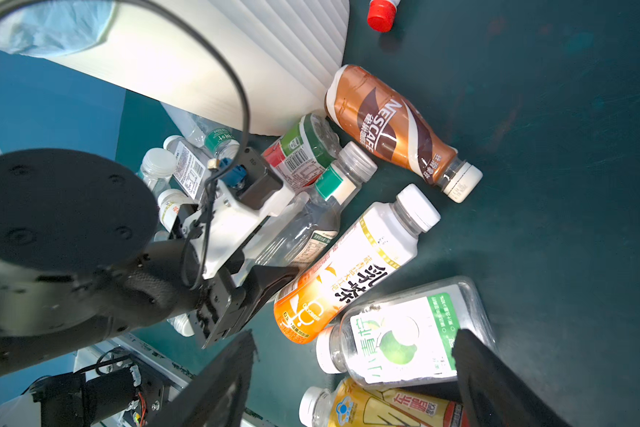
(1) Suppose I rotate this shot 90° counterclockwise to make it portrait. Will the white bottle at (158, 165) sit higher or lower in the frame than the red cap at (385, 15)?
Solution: lower
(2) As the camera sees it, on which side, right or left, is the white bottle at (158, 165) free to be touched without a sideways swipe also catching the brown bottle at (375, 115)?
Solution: left
